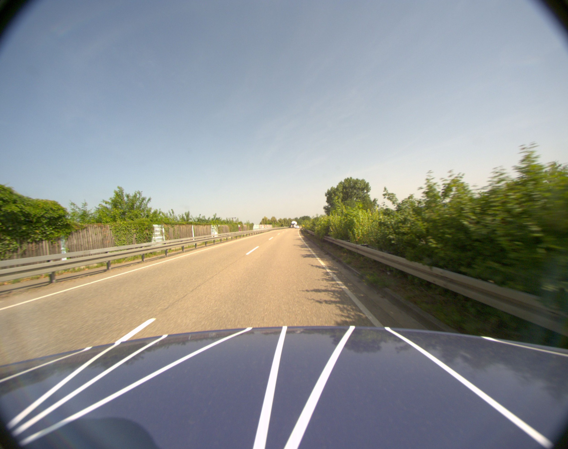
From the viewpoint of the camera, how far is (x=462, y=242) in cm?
284

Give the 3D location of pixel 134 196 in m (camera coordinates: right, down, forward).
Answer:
(-11.59, -2.36, 15.32)

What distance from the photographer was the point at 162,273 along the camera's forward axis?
757 centimetres

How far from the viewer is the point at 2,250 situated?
7101mm

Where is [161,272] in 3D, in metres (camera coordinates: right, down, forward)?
(-4.87, 1.80, 7.86)

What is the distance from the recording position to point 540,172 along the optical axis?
2405 millimetres

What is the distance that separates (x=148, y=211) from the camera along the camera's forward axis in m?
16.2

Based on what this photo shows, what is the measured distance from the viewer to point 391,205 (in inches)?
216

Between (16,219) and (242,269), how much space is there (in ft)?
26.4

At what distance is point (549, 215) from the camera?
207cm

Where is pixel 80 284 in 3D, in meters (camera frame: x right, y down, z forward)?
(-6.69, 1.87, 6.52)

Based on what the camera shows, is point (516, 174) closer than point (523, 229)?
No

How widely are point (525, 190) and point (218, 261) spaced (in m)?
9.83

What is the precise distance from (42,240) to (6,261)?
1324 millimetres

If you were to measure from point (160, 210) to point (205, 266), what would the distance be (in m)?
11.4

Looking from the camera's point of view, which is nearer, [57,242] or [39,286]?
[39,286]

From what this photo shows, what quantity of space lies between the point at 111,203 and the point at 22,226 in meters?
8.60

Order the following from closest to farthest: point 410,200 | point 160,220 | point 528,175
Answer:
point 528,175 → point 410,200 → point 160,220

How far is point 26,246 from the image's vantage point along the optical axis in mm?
7845

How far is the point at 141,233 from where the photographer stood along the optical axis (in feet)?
44.9

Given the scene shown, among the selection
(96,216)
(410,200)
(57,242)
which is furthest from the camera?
(96,216)

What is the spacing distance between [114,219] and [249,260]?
444 inches
